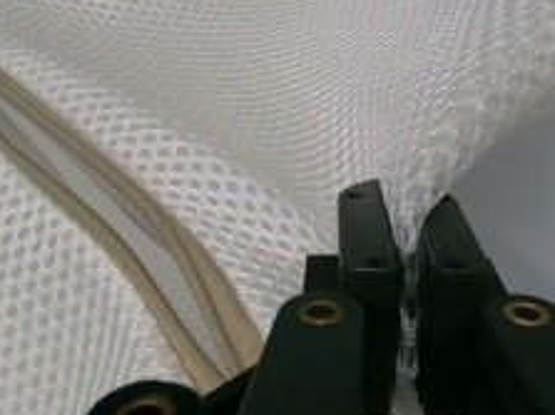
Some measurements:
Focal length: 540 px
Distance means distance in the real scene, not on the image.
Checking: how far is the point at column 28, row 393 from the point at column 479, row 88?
Roughly 117 mm in a straight line.
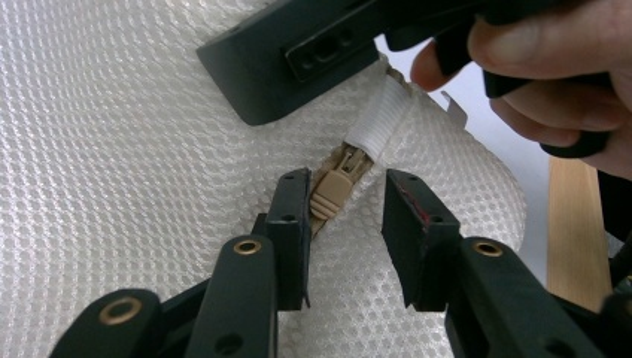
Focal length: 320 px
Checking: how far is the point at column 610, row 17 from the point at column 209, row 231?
Roughly 130 mm in a straight line.
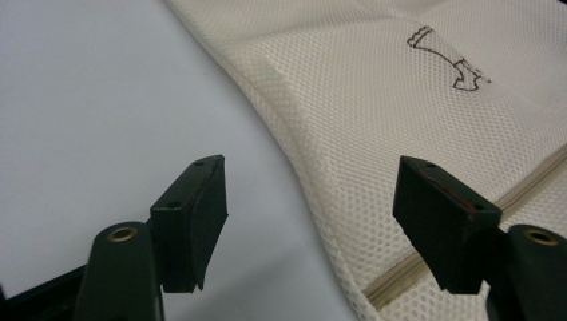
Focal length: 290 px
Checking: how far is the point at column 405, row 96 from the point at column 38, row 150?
Roughly 252 mm in a straight line.
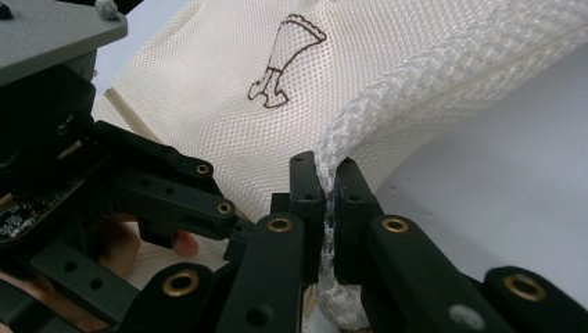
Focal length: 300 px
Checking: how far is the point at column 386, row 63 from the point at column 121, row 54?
Roughly 345 mm in a straight line.
